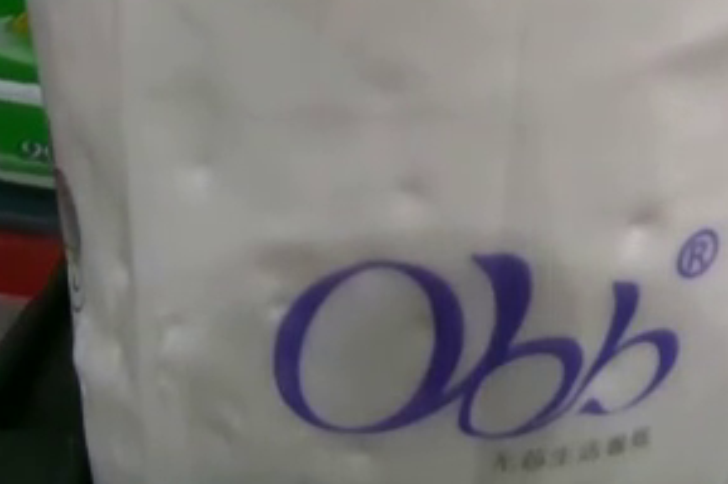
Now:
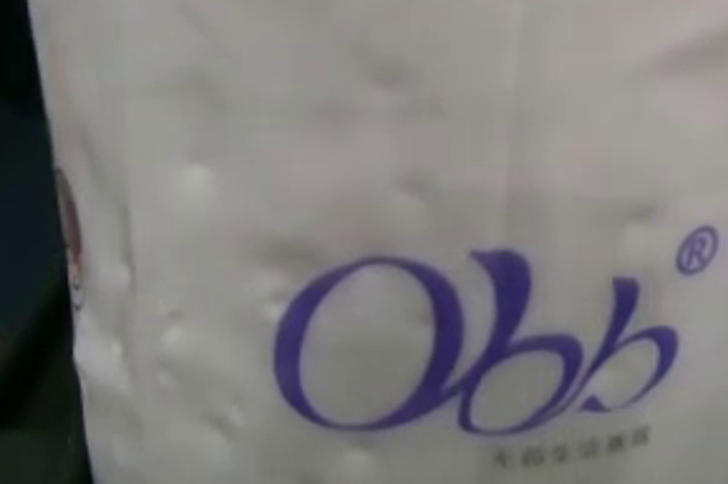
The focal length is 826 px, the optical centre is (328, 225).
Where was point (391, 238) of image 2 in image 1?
moved
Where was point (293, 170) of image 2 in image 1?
moved
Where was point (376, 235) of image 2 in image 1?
moved
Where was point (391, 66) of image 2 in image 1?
moved
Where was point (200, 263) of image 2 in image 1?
moved
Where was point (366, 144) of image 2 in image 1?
moved
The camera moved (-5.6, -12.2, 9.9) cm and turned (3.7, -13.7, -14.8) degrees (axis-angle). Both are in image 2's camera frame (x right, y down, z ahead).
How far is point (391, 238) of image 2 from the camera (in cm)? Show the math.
Same point in image 1: it moved, so can't triangulate
Estimated depth ~ 6.3 cm
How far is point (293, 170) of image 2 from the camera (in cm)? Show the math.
Same point in image 1: it moved, so can't triangulate
Estimated depth ~ 6.1 cm
